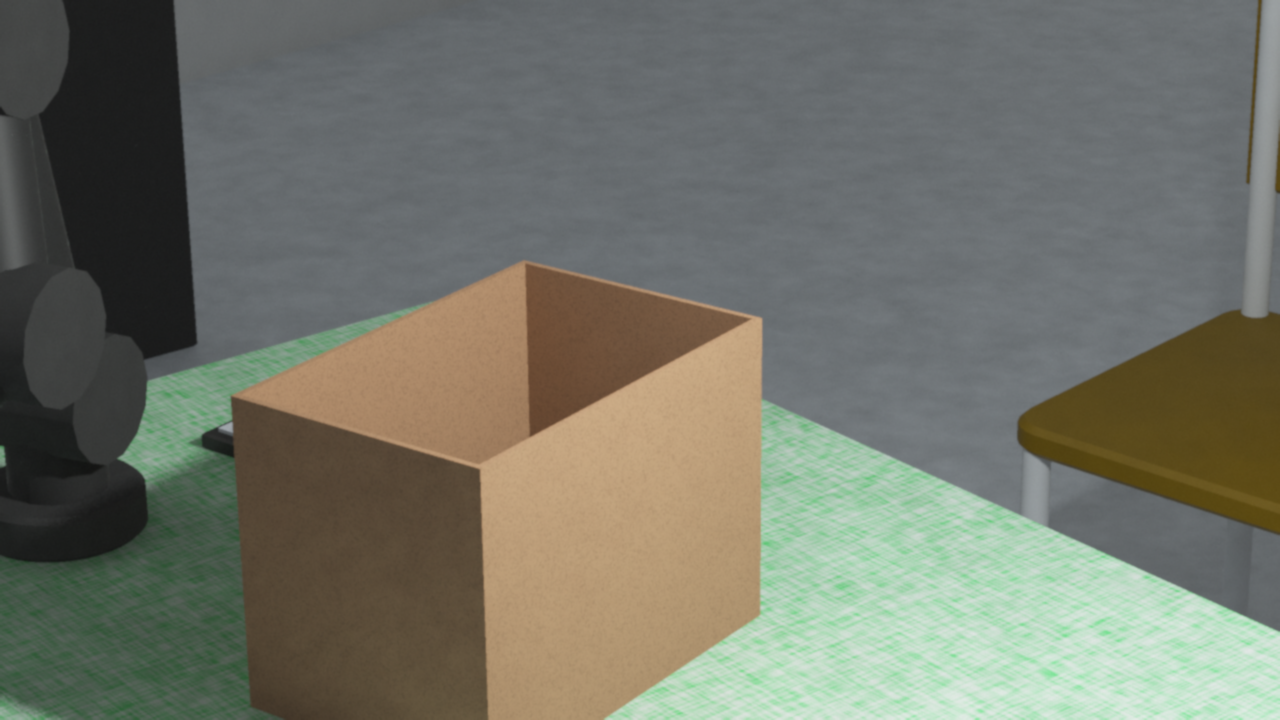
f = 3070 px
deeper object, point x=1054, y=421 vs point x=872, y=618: Point x=1054, y=421
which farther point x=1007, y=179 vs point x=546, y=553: Point x=1007, y=179
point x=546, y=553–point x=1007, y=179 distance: 3.24m
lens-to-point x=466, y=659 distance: 1.87m
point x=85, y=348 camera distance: 2.07m
